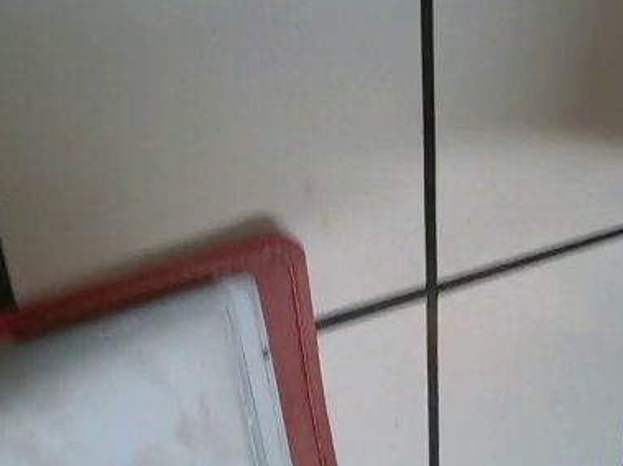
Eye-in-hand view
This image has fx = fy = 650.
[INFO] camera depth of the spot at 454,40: 6.3 in
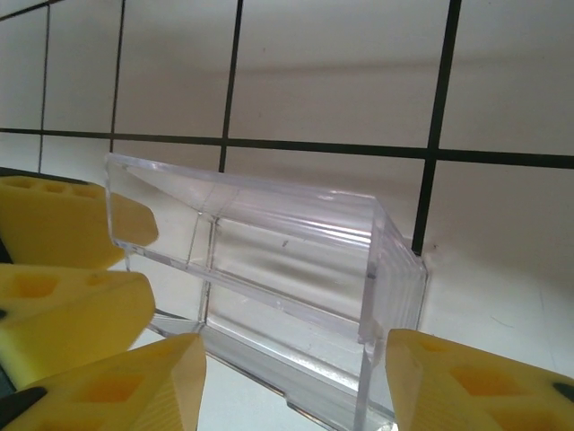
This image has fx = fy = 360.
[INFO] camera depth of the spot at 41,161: 11.2 in
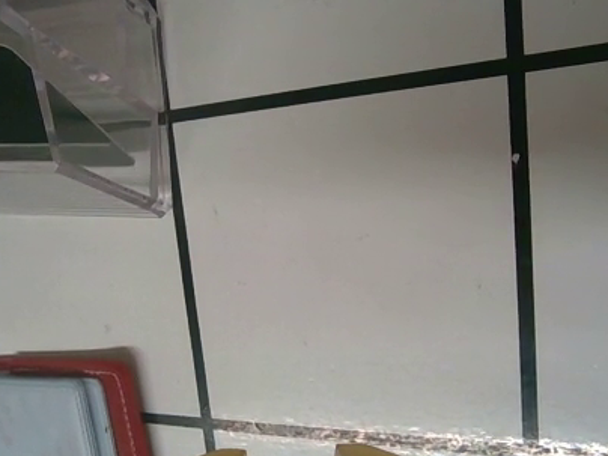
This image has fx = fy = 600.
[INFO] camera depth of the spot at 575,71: 5.6 in
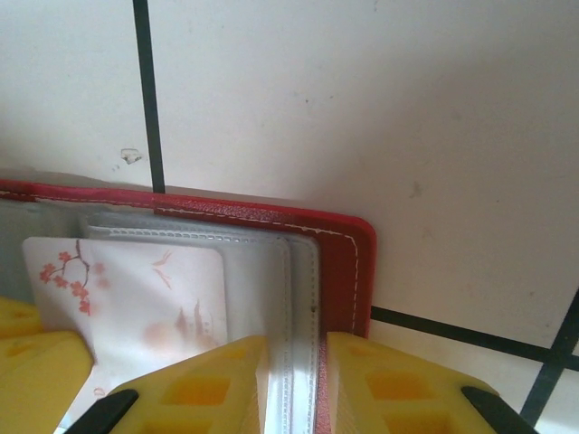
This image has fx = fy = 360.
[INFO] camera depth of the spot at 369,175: 3.0 in
